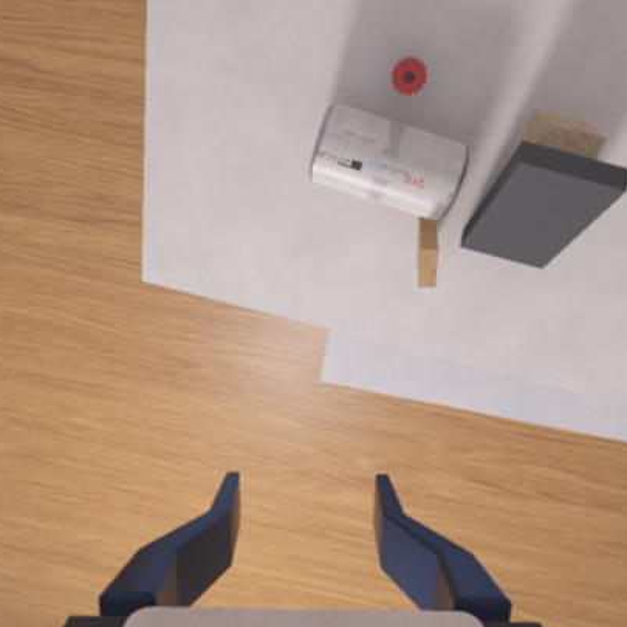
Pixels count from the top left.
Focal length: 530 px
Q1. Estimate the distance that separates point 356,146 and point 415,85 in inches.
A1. 2.9 in

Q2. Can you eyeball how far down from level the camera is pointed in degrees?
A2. 56°

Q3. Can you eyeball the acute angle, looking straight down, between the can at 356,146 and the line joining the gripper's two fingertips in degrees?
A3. 14°

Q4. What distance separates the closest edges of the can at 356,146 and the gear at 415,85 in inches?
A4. 0.8 in

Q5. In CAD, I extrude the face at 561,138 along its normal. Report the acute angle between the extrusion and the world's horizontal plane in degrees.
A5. 90°

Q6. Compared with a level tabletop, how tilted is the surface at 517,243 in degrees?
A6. 34°

